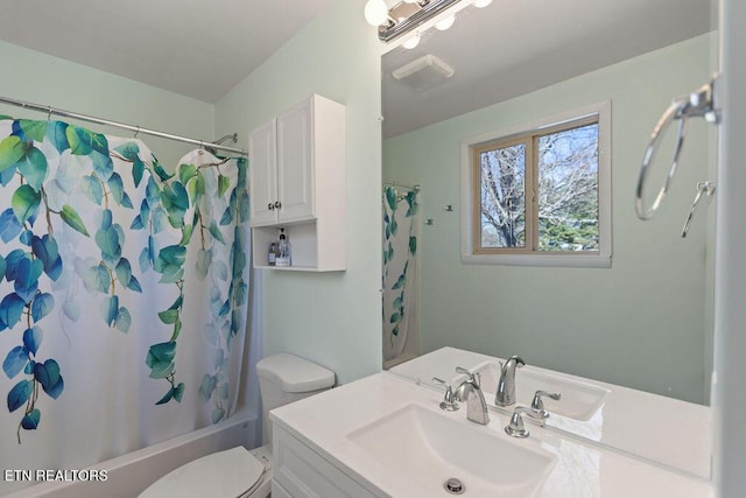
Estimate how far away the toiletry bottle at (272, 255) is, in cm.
173.7
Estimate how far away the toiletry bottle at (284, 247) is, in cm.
169.6
